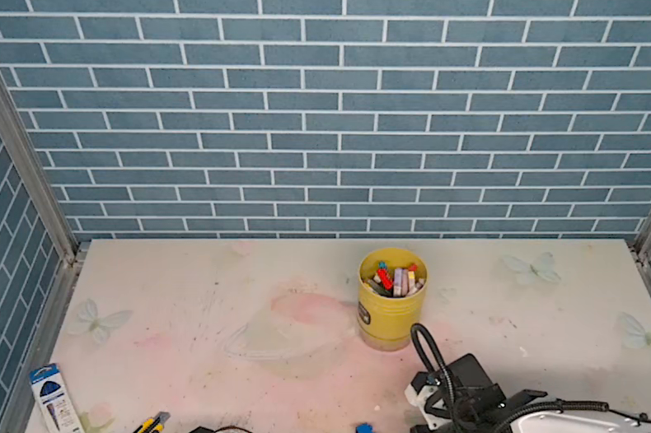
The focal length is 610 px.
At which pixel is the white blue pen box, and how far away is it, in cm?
(65, 427), 95.9 cm
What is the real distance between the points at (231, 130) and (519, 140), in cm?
50.9
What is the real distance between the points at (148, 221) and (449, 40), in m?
0.673
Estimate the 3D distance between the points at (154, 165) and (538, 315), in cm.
76.7
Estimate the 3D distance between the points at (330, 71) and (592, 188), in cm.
55.8
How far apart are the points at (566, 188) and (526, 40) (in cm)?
33.2
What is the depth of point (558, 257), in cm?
124.0
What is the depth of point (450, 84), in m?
0.994
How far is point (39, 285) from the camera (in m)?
1.170
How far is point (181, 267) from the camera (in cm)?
121.0
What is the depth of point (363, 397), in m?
1.013
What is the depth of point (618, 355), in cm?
109.3
